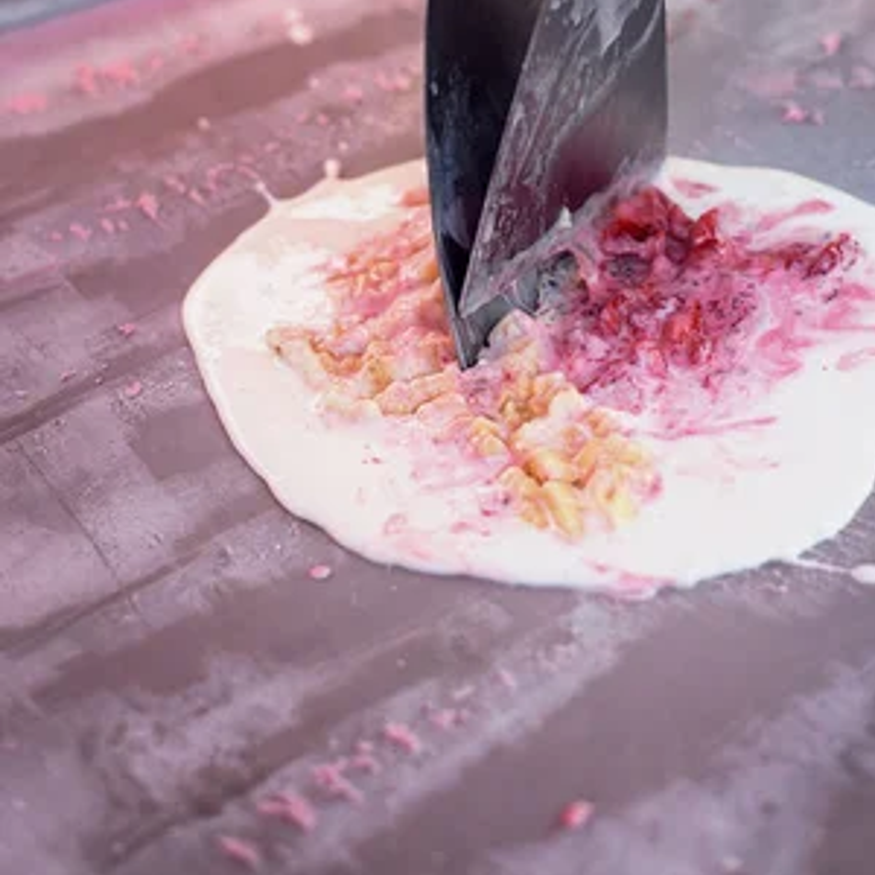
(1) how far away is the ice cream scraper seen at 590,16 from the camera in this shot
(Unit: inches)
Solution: about 25.3 in
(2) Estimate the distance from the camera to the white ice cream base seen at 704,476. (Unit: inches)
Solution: about 24.2 in
